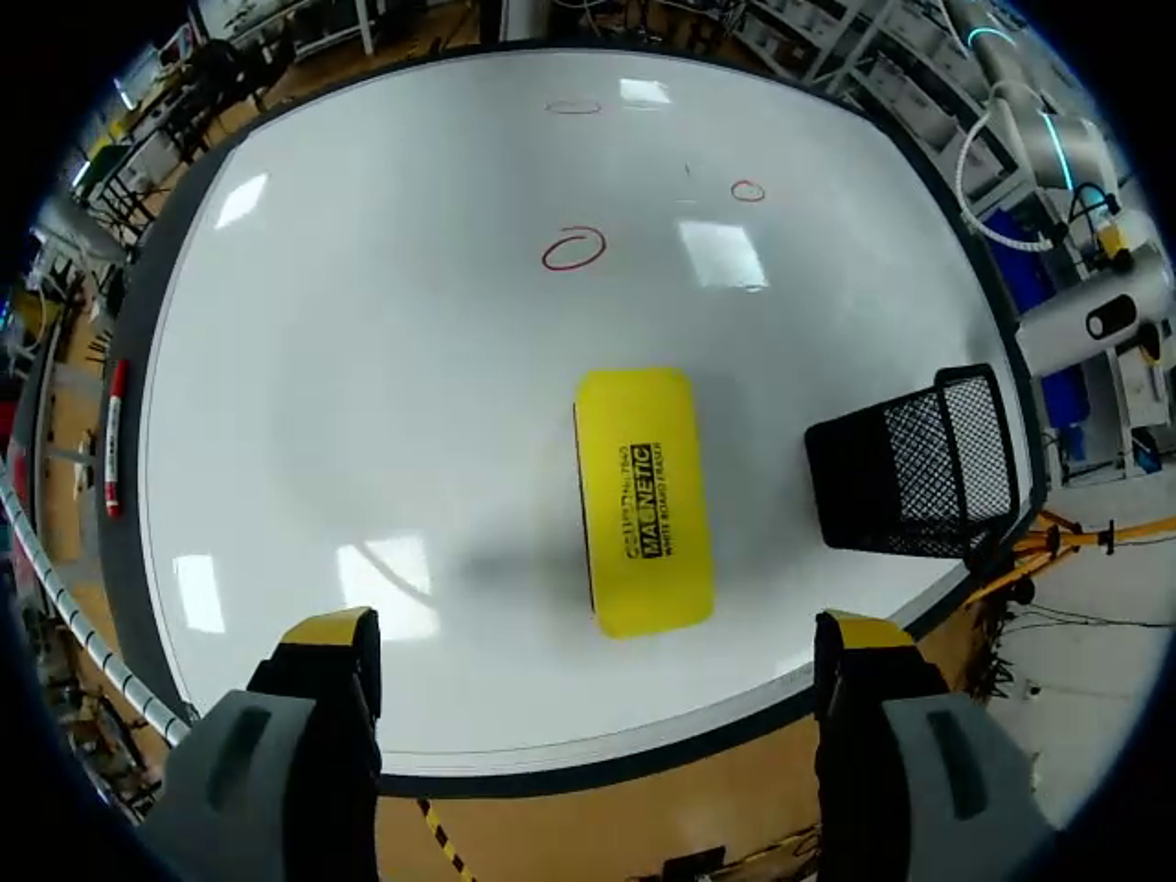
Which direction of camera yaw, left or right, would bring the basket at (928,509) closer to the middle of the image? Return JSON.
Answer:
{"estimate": "right"}
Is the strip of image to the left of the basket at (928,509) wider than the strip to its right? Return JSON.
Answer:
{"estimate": "yes"}
